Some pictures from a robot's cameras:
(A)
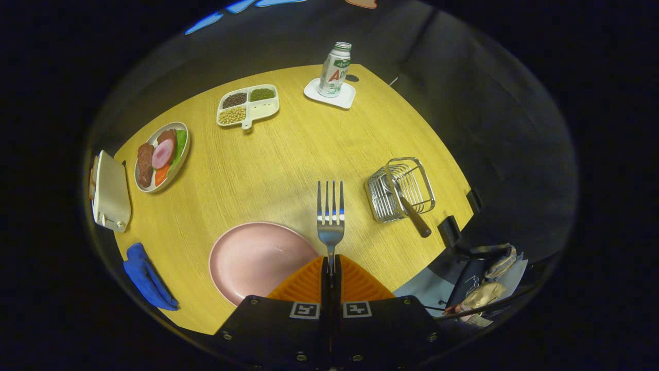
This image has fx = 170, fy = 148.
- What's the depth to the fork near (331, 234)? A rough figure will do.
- ~148 mm.
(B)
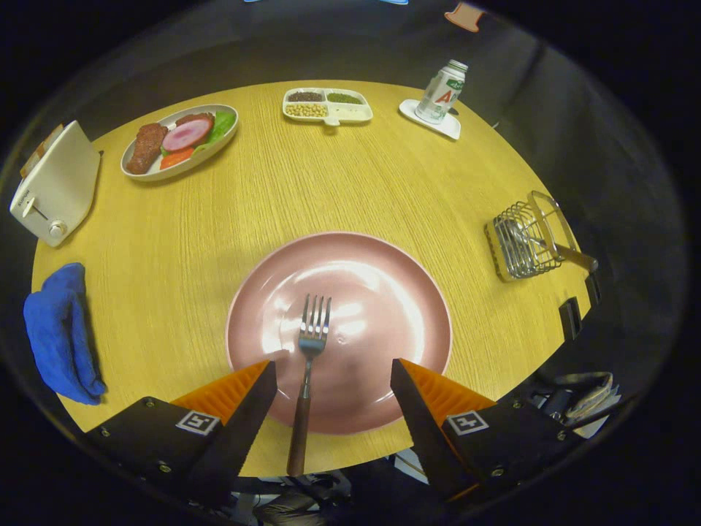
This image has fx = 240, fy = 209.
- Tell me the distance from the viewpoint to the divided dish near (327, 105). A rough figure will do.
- ~336 mm.
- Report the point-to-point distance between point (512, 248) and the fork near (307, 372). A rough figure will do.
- ~286 mm.
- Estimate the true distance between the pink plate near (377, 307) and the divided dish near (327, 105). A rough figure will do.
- ~391 mm.
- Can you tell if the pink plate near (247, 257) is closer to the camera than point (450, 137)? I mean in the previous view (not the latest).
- Yes.
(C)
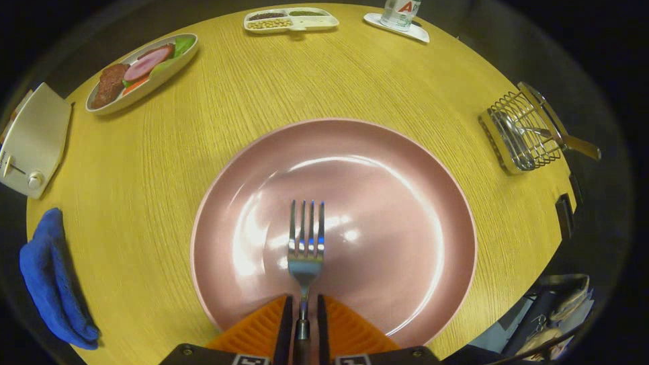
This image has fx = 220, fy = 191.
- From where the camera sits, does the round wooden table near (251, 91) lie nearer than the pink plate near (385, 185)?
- No.
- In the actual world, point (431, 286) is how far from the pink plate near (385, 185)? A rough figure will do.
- ~97 mm.
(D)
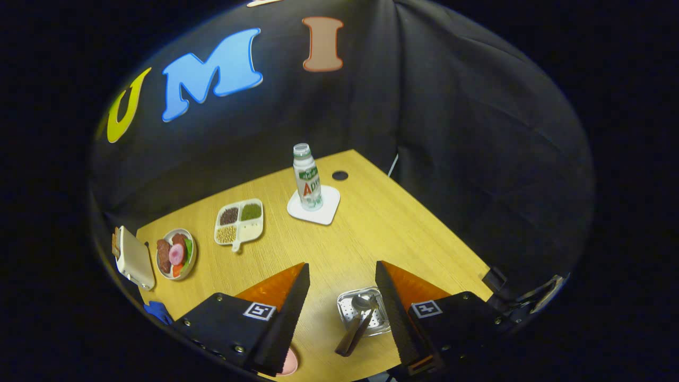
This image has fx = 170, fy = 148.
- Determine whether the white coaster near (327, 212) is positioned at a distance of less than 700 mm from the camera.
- Yes.
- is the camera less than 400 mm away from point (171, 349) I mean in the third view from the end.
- Yes.
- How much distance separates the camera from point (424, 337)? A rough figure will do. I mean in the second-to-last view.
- ~109 mm.
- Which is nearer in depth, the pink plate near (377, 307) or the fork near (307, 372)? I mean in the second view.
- The fork.
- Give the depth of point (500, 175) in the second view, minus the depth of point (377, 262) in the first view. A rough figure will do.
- 100 mm.
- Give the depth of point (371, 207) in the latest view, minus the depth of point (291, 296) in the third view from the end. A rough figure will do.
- 281 mm.
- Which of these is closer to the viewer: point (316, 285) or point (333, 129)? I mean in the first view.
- Point (316, 285).
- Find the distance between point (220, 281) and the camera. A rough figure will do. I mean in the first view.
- ~201 mm.
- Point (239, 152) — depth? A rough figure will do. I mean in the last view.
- ~475 mm.
